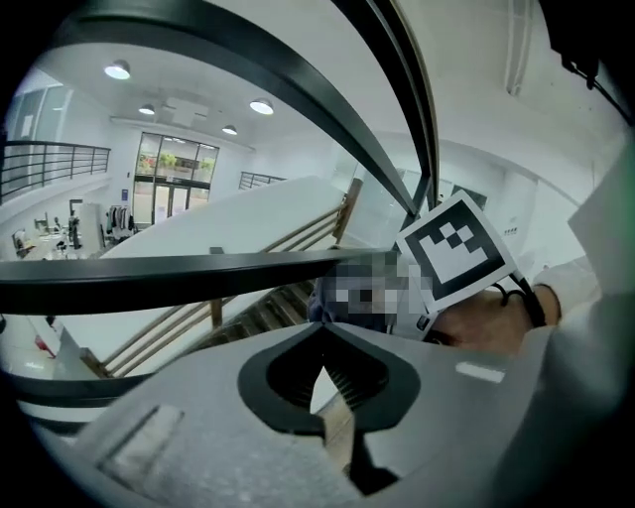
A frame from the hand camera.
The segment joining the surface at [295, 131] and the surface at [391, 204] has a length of 10.9 feet.
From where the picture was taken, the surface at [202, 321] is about 5.1 feet away.
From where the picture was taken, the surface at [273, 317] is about 6.0 feet away.
